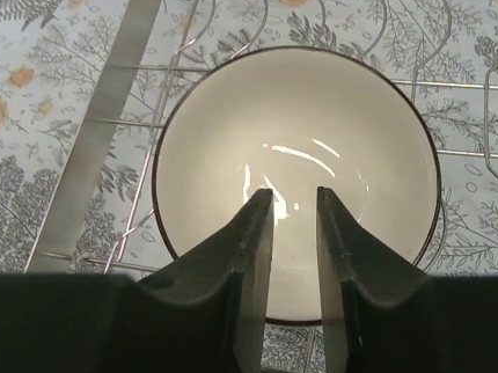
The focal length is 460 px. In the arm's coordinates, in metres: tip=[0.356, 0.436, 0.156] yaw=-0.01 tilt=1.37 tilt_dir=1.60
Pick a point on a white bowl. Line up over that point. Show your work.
White bowl: pixel (291, 121)
Spot straight below the gripper: (338, 280)
Offset right in the image: about -0.009 m
Offset up in the image: about 0.052 m
Image right, in the arm's axes = (cos(yaw), sin(yaw)) = (cos(-0.01), sin(-0.01)) = (1.000, -0.010)
Image up, in the arm's axes = (-sin(yaw), cos(yaw)) = (0.010, 1.000)
Move = offset right * image right + offset up * image up = -0.009 * (1.000, -0.010) + 0.052 * (0.010, 1.000) = (-0.008, 0.052) m
Target = tip + move = (0.356, 0.436) + (-0.008, 0.052) = (0.348, 0.488) m
Distance to move = sqrt((-0.008)^2 + 0.052^2) = 0.053 m
Lined up before the move (within 0.02 m)? 0.053 >= 0.02, so no
